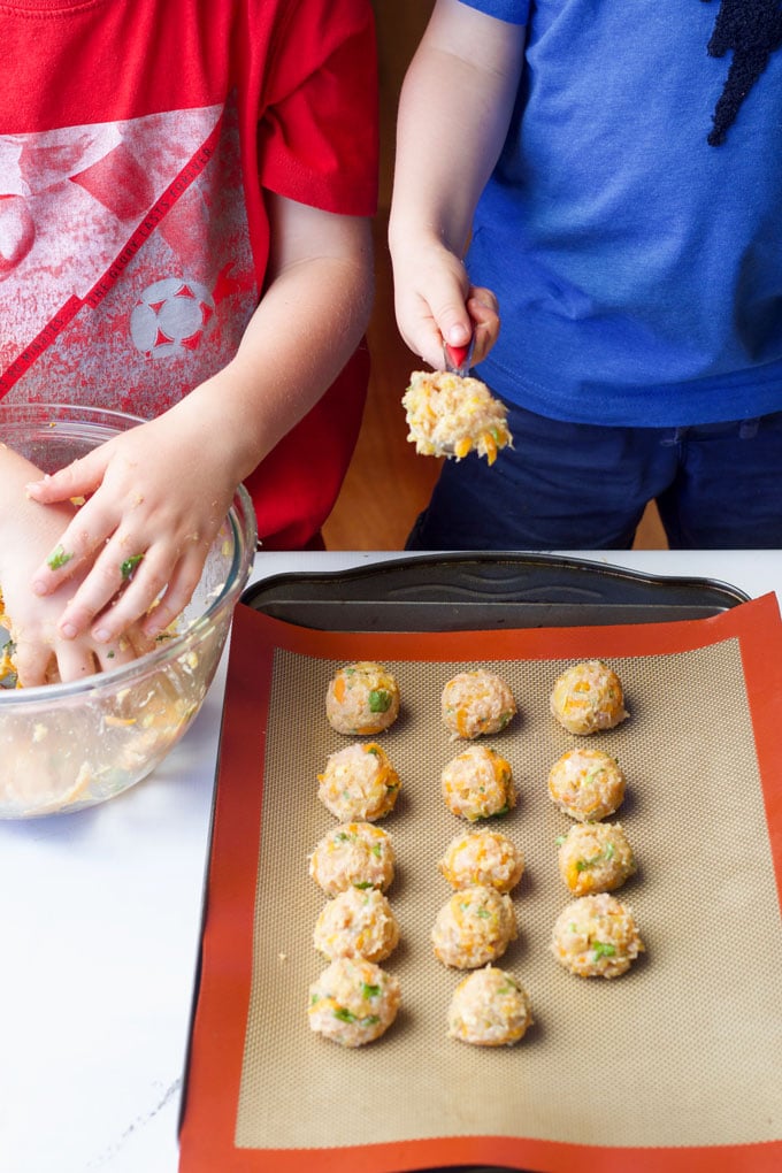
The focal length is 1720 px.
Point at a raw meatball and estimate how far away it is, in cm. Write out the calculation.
Pixel: (454, 415)
Edges: (405, 393), (512, 443)
Apparent span = √((512 - 405)² + (443 - 393)²) = 118 px
Real span ≈ 5.0 cm
Distance from the camera = focal length · real span / apparent span = 1720 · 5.0 / 118 = 72.9 cm
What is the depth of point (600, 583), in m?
0.85
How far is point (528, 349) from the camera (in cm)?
91.1
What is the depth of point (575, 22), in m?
0.79
